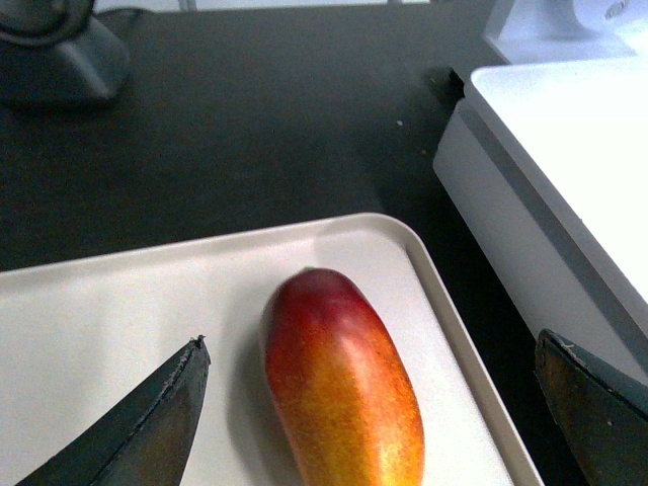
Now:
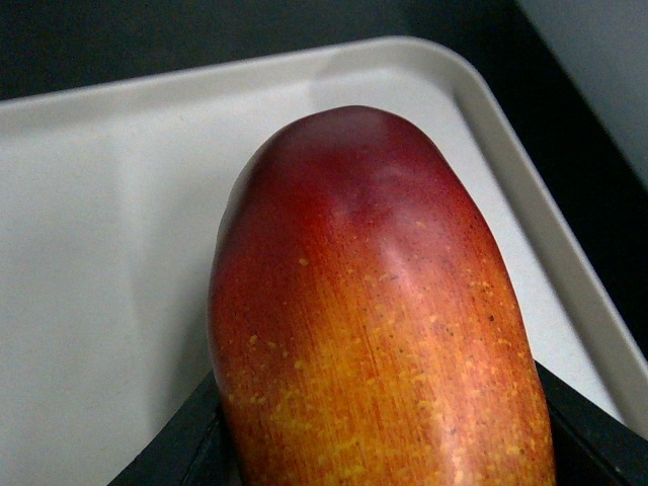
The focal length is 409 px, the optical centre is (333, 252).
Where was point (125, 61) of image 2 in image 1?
[195, 220]
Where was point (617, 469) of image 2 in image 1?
on the gripper
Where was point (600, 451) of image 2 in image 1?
on the gripper
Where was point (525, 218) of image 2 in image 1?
[447, 329]
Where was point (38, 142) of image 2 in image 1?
[142, 274]
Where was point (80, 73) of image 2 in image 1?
[167, 228]
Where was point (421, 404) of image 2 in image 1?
[361, 418]
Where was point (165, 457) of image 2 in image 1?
on the gripper
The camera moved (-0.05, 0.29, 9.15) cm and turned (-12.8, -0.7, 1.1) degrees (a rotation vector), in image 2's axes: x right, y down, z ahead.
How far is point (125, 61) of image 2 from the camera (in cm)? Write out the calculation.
In image 1: (195, 220)
Lens distortion: small
With the camera's turn undone = (195, 220) rotated by (12.8, 0.7, -1.1) degrees = (193, 128)
Shift in x = 193 − 125 = 68 px
Pixels from centre = 193 − 333 = -140 px
Depth = (focal length × move right − pixels from centre × move ahead) / shift = (409 × (-0.05) − (-140) × 9.15) / 68 = (-20.45 − (-1281)) / 68 = 1260.55 / 68 = 18.5 cm
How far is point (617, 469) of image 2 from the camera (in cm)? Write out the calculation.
In image 1: it moves with the camera, so can't triangulate
Depth by eye ≈ 6.0 cm
